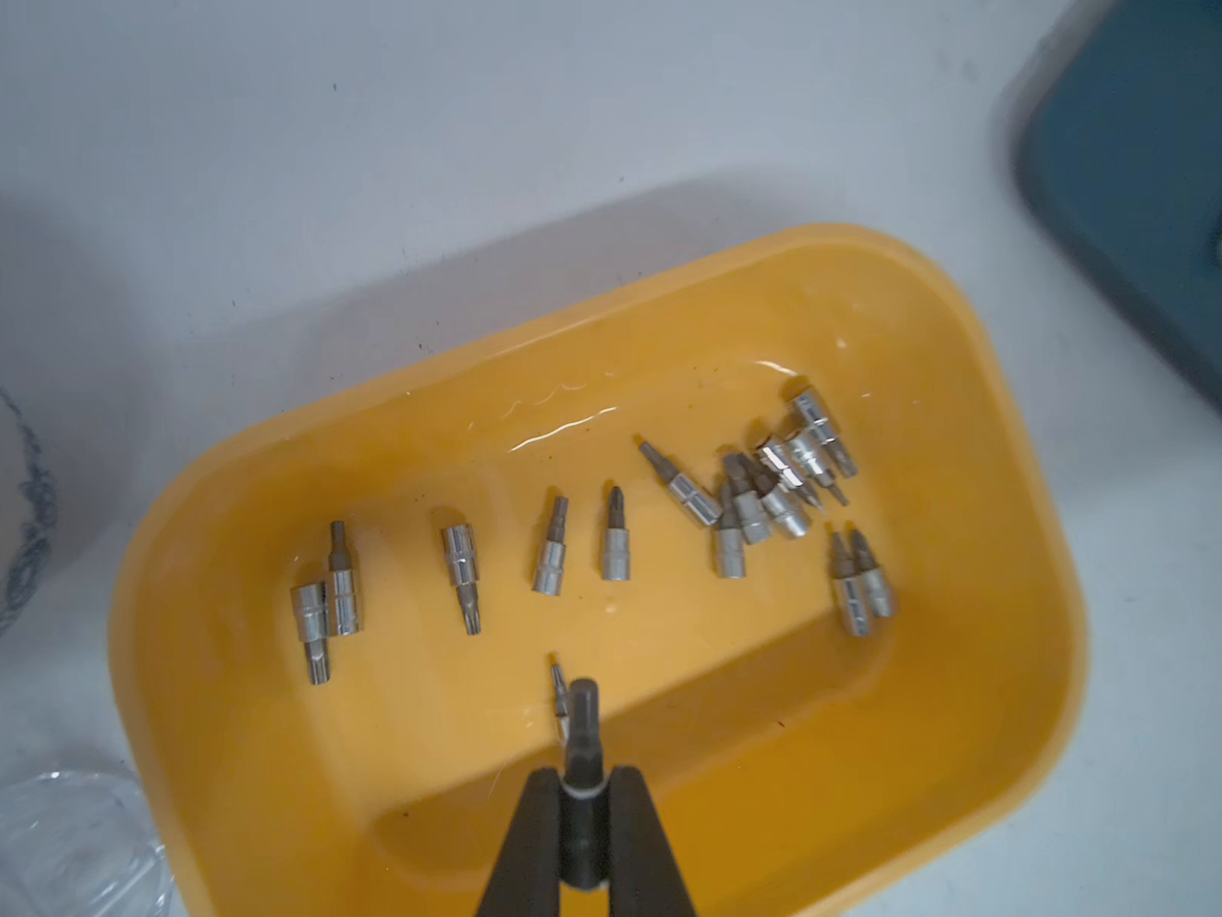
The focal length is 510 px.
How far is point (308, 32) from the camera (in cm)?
20.9
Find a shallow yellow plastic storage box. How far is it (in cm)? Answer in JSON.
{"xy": [829, 756], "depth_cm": 17.8}
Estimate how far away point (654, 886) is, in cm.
6.3
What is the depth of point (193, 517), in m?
0.137
